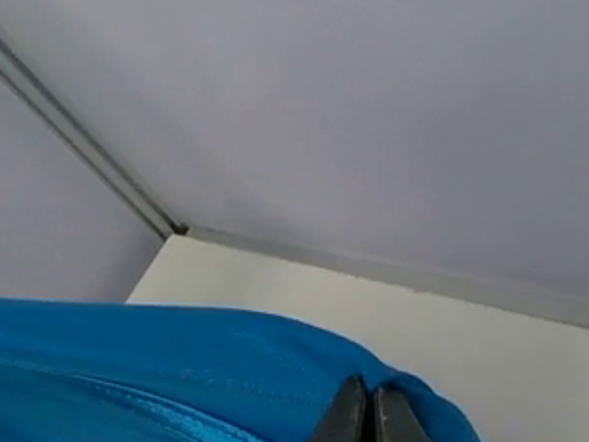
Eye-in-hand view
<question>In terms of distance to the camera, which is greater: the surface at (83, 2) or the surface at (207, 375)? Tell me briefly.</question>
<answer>The surface at (83, 2), I'd say.</answer>
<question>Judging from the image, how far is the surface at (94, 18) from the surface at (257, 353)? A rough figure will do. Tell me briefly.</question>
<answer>Roughly 540 mm.</answer>
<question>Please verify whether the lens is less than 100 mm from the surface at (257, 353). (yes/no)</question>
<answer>no</answer>
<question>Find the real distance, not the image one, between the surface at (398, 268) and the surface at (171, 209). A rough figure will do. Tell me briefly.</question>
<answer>That's roughly 338 mm.</answer>
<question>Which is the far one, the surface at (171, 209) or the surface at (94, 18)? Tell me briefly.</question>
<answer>The more distant is the surface at (171, 209).</answer>
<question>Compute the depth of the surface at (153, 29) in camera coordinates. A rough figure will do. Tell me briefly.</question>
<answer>Roughly 640 mm.</answer>
